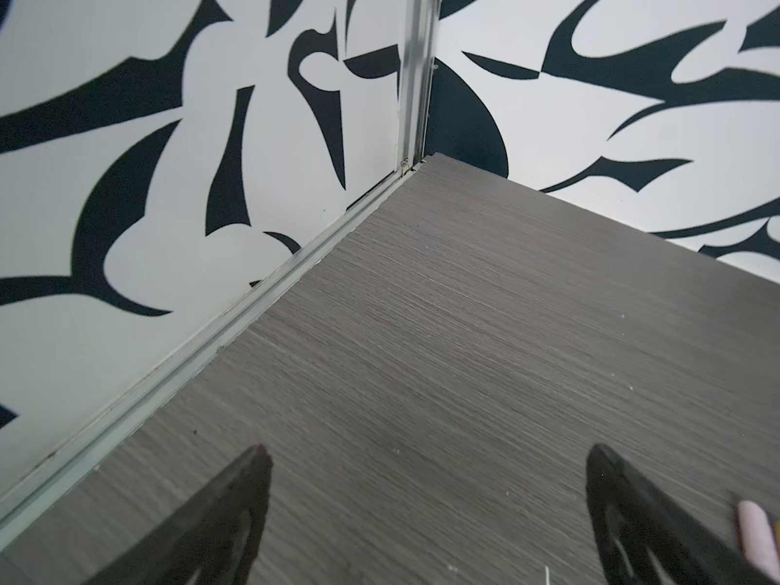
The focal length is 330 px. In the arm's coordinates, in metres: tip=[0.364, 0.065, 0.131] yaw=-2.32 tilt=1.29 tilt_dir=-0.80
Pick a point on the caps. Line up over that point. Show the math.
Caps: at (758, 535)
Where the gripper would land: (388, 553)
Gap right in the image ≈ 0.215 m
Gap up in the image ≈ 0.006 m
Image right, in the arm's axes = (cos(yaw), sin(yaw)) = (cos(-2.32), sin(-2.32)) = (-0.681, -0.732)
Image up, in the arm's axes = (-sin(yaw), cos(yaw)) = (0.732, -0.681)
Move = gap right * image right + gap up * image up = 0.215 * (-0.681, -0.732) + 0.006 * (0.732, -0.681) = (-0.142, -0.161) m
Goal = tip + move = (0.364, 0.065) + (-0.142, -0.161) = (0.222, -0.096) m
Distance to move = sqrt((-0.142)^2 + (-0.161)^2) = 0.215 m
Lined up before the move (within 0.02 m)? 0.215 >= 0.02, so no
